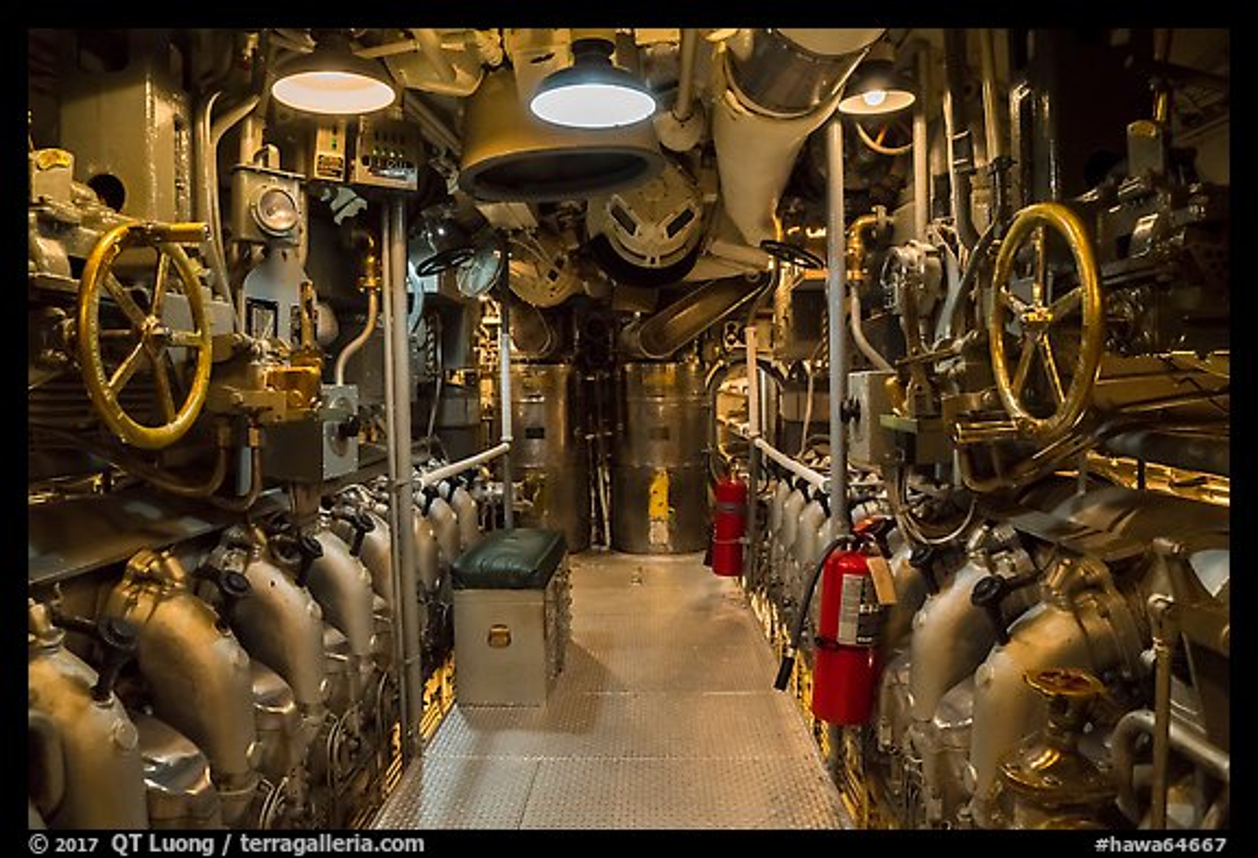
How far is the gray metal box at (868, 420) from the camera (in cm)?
273.0
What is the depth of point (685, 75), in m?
3.008
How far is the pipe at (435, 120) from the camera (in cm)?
358.6
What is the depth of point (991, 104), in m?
2.250
